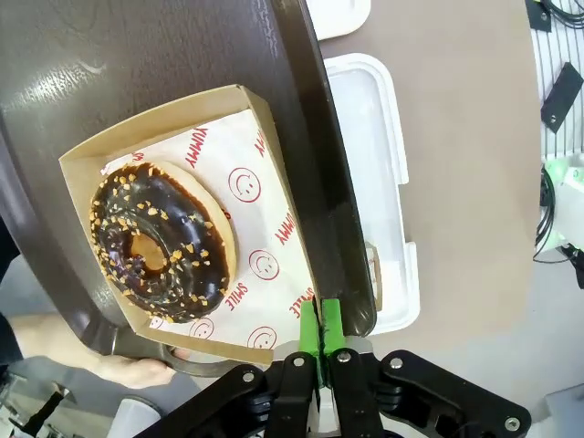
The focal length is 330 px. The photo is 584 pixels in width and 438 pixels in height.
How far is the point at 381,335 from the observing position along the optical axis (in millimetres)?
604

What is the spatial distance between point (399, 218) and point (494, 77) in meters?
0.270

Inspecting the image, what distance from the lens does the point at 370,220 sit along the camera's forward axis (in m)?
0.487

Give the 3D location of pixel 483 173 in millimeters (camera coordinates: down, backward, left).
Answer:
(-84, -462, -315)

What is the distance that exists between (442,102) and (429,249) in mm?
240

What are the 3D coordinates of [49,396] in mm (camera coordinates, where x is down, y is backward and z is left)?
(1410, -1972, 1960)

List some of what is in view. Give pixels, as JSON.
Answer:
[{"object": "smooth dark tray", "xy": [138, 46]}, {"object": "shallow square cardboard box", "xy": [156, 123]}]

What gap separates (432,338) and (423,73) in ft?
1.679

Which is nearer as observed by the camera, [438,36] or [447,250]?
[438,36]

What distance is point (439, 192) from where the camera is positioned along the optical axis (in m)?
0.474

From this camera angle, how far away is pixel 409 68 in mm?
392

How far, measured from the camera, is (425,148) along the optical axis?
0.444 m

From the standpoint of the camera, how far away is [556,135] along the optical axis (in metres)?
0.535

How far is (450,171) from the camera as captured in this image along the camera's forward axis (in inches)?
18.13

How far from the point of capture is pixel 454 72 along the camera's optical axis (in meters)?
0.394

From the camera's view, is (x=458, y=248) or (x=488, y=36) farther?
(x=458, y=248)

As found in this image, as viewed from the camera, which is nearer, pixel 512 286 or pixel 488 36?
pixel 488 36

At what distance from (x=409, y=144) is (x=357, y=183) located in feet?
0.313
